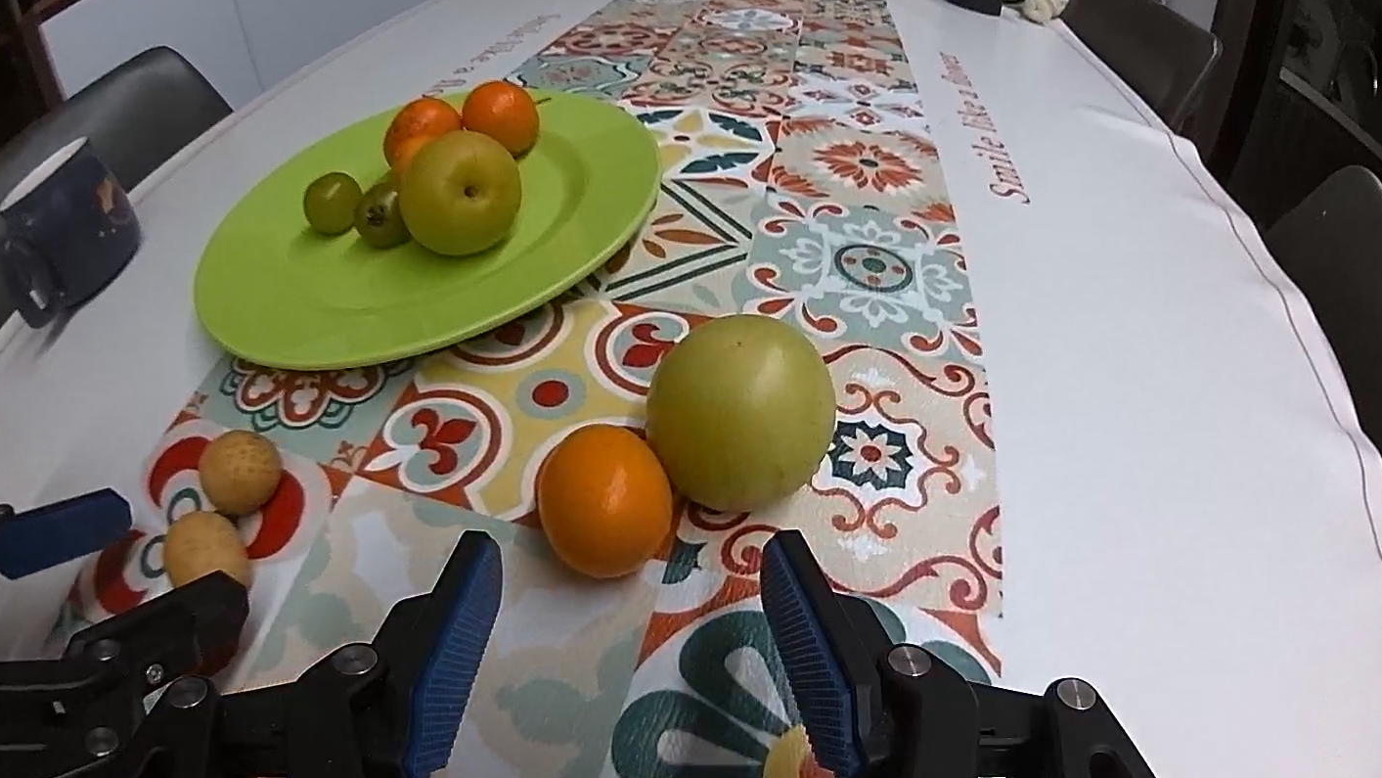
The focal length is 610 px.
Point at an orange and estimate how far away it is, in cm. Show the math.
Position in the image: (602, 491)
Edges: (574, 430), (634, 571)
Size in pixels = √((634 - 574)² + (571 - 430)²) = 153 px
True size ≈ 3.6 cm
Depth = focal length · true size / size in pixels = 610 · 3.6 / 153 = 14.4 cm
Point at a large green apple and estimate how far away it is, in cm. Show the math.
Position in the image: (738, 416)
Edges: (693, 327), (788, 493)
Size in pixels = √((788 - 693)² + (493 - 327)²) = 191 px
True size ≈ 4.6 cm
Depth = focal length · true size / size in pixels = 610 · 4.6 / 191 = 14.7 cm
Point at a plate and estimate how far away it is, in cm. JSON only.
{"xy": [288, 297], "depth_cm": 22.3}
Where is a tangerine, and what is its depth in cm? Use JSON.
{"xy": [423, 120], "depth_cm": 25.6}
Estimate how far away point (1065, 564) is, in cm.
13.6
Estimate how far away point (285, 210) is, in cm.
26.6
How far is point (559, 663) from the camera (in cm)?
13.3
